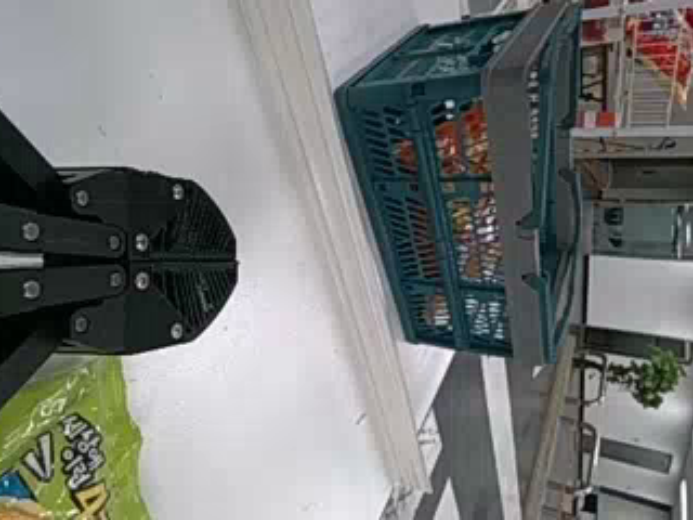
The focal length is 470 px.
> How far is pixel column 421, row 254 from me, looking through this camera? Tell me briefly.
Pixel column 421, row 254 is at a depth of 45.4 centimeters.
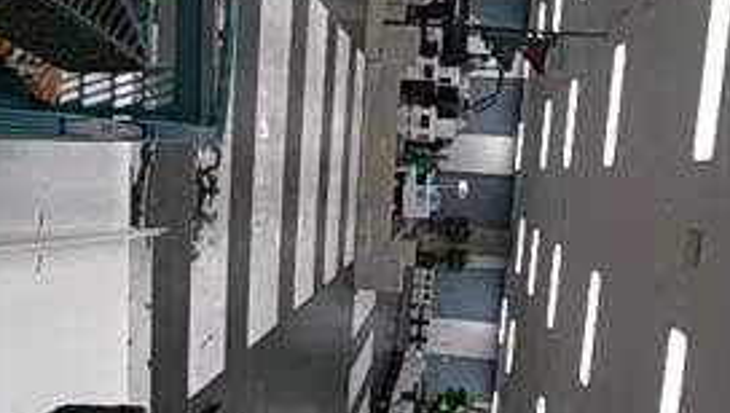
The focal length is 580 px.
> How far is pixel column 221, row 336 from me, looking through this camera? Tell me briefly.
Pixel column 221, row 336 is at a depth of 287.4 centimeters.
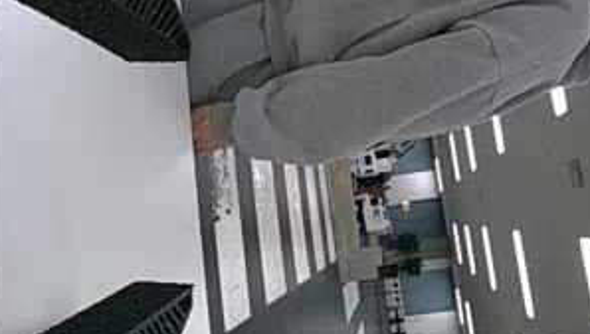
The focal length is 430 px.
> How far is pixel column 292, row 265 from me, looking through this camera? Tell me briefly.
Pixel column 292, row 265 is at a depth of 394.5 centimeters.
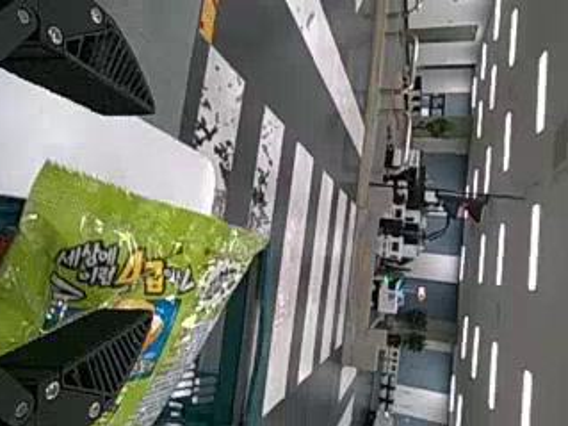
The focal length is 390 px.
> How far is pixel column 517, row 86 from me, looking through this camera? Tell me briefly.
Pixel column 517, row 86 is at a depth of 764.2 centimeters.
